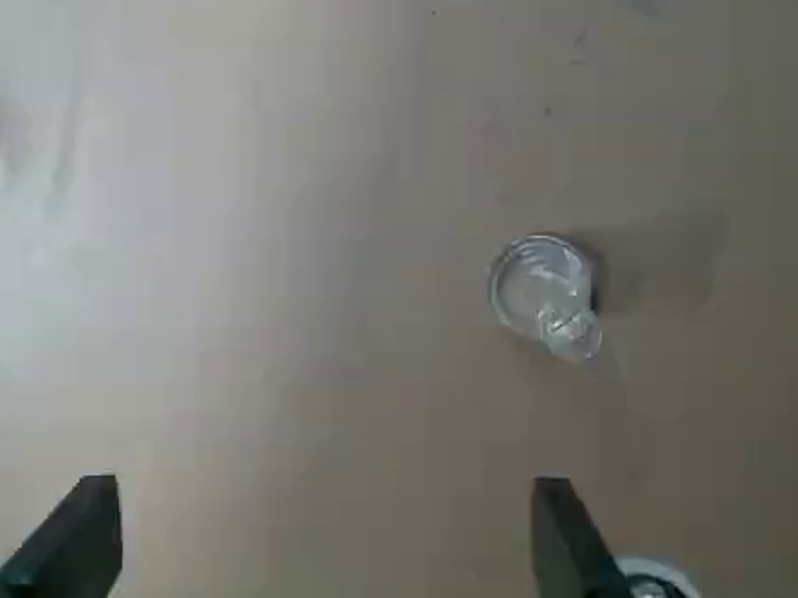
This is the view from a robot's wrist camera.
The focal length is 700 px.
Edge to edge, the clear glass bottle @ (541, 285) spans 8.3 centimetres.
